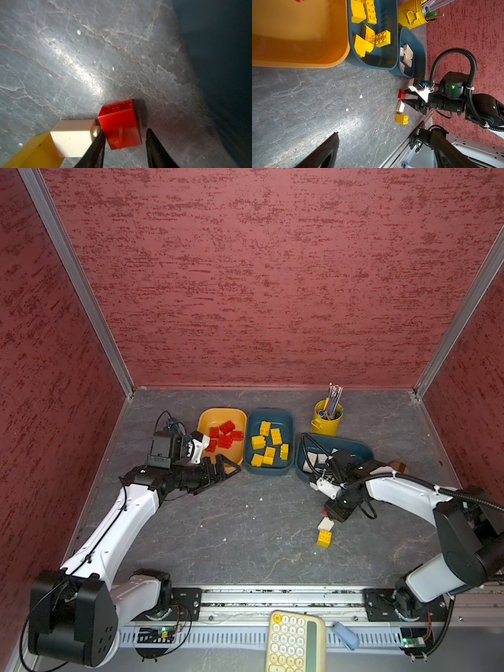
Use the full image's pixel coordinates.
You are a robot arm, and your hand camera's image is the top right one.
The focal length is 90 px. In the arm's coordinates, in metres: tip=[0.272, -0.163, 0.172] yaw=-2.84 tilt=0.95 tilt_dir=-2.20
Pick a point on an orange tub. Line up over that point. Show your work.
Orange tub: pixel (295, 36)
Spot straight below the gripper: (326, 111)
Gap right in the image ≈ -0.054 m
Gap up in the image ≈ 0.131 m
Image right, in the arm's axes = (cos(yaw), sin(yaw)) = (cos(-2.84), sin(-2.84)) = (-0.955, -0.297)
Image up, in the arm's axes = (-sin(yaw), cos(yaw)) = (0.297, -0.955)
Move = gap right × image right + gap up × image up = -0.054 × (-0.955, -0.297) + 0.131 × (0.297, -0.955) = (0.090, -0.109) m
Goal = tip + move = (0.272, -0.163) + (0.090, -0.109) = (0.362, -0.272) m
Distance to move = √(0.090² + (-0.109)²) = 0.141 m
Lined up to begin with (within 0.02 m)? 0.141 ≥ 0.02, so no
